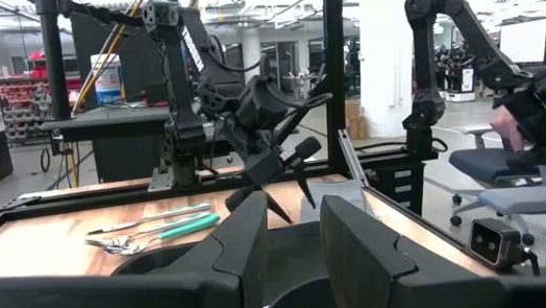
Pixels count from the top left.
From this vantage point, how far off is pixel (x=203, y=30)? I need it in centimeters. 60.0 cm
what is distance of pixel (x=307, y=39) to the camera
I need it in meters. 4.731 m
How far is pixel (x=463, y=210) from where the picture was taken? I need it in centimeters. 233.5 cm
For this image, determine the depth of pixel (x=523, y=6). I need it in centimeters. 455.6 cm
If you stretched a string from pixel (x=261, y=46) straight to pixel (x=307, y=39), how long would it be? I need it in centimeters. 66.8 cm
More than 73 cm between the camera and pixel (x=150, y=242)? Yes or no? no
